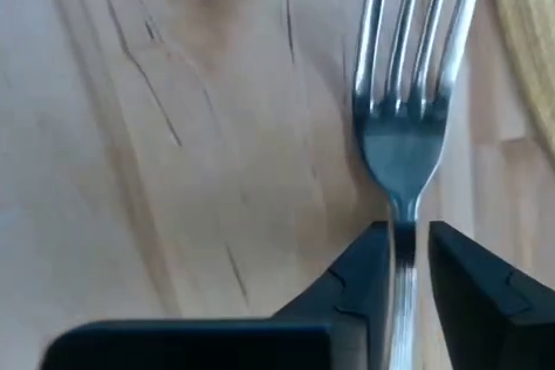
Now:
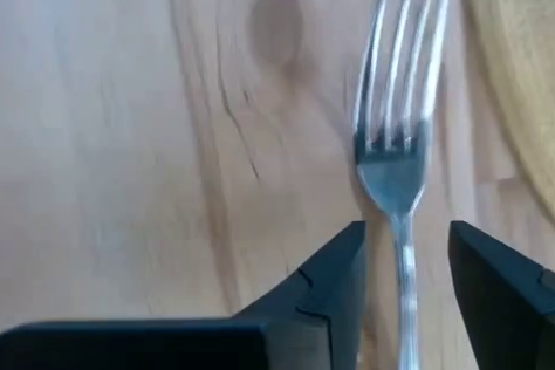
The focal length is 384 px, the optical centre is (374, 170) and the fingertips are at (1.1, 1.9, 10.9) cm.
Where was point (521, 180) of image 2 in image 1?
[534, 141]
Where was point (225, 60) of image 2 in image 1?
out of view
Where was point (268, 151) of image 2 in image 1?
[189, 106]
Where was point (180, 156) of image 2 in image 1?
[69, 112]
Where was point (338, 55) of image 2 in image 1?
out of view
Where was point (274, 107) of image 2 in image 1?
[191, 46]
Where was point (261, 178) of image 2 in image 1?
[183, 141]
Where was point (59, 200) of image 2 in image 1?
out of view
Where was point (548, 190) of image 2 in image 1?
out of view
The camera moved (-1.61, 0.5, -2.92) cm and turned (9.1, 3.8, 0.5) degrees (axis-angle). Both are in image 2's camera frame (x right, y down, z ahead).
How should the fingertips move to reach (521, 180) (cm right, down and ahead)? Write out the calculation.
In image 1: (534, 141)
Lens distortion: small
Corrected for the turn = (534, 141) rotated by (-9.1, -3.8, -0.5) degrees = (505, 201)
Disparity in y = 201 - 180 = 21 px
Pixels from centre = 201 - 170 = 31 px
Depth = (focal length * move down - pixels from centre * move ahead) / disparity = (384 * 0.5 - 31 * (-2.92)) / 21 = (192 - (-90.52)) / 21 = 282.52 / 21 = 13.5 cm
Right of the camera = (x - centre x) * depth / focal length = (521 - 374) * 13.5 / 384 = 5.2 cm
Down from the camera = (y - centre y) * depth / focal length = (180 - 170) * 13.5 / 384 = 0.4 cm
Offset = (right, down, depth) - fingertips = (5.2, 0.4, 13.5) - (1.1, 1.9, 10.9) = (4.1, -1.5, 2.6) cm
Between the fingers? no
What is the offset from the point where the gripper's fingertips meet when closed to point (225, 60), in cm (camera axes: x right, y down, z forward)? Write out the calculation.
In image 1: out of view, so can't triangulate
Depth by eye: about 10.7 cm
Right of the camera = (x - centre x) * depth / focal length = (225 - 374) * 10.7 / 384 = -4.2 cm
Down from the camera = (y - centre y) * depth / focal length = (60 - 170) * 10.7 / 384 = -3.1 cm
Offset = (right, down, depth) - fingertips = (-4.2, -3.1, 10.7) - (1.1, 1.9, 10.9) = (-5.3, -5.0, -0.2) cm
Between the fingers? no
